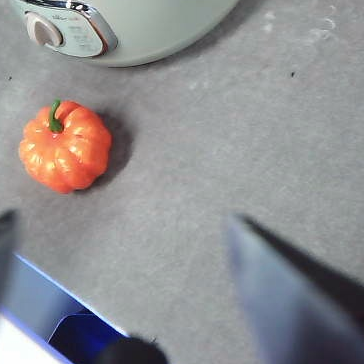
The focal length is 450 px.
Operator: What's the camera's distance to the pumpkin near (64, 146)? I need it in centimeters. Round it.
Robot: That's 38 cm.
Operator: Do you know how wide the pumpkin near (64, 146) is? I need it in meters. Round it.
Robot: Probably around 0.08 m.
